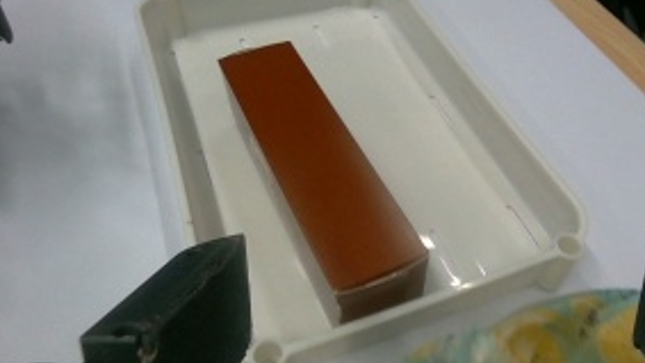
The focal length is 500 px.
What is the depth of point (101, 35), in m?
0.401
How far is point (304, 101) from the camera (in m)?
0.286
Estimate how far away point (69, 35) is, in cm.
39.8
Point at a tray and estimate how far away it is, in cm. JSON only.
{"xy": [493, 211], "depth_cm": 31.9}
